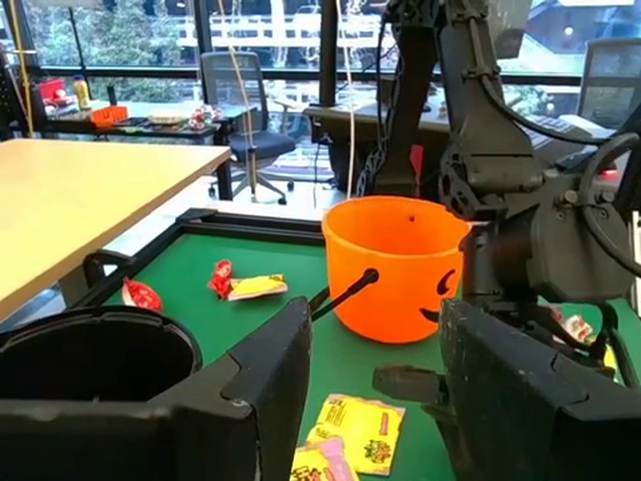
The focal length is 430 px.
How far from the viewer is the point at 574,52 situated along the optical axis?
9.711 ft

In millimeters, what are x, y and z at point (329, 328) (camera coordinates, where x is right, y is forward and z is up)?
(11, 542, -110)

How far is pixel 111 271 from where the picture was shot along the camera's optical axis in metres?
0.66

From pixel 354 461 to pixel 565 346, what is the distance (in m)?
0.20

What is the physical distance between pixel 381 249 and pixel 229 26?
3.18m

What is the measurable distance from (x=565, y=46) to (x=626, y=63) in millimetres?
640

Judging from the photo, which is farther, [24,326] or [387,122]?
[387,122]

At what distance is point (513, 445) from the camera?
69 millimetres

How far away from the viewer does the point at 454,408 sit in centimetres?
9.3

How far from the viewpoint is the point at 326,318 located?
21.98 inches

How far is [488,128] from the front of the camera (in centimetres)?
35.9

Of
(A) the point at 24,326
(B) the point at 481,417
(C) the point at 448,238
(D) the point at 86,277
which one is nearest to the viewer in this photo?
(B) the point at 481,417

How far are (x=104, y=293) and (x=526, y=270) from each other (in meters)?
0.54

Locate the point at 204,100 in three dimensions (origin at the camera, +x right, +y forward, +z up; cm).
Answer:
(-84.4, 316.0, 101.7)

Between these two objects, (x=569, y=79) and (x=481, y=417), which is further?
(x=569, y=79)

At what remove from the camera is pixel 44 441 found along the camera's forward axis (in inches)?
1.44

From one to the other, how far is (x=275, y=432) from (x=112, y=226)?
0.79 meters

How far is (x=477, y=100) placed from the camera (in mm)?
370

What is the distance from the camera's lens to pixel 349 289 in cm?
46.1

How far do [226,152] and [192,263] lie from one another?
0.63 meters

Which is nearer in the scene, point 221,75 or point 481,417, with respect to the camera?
point 481,417

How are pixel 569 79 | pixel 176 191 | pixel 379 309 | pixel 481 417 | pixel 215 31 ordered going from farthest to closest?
pixel 215 31
pixel 569 79
pixel 176 191
pixel 379 309
pixel 481 417

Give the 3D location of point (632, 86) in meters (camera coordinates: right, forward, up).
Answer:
(1.775, 2.438, 0.877)
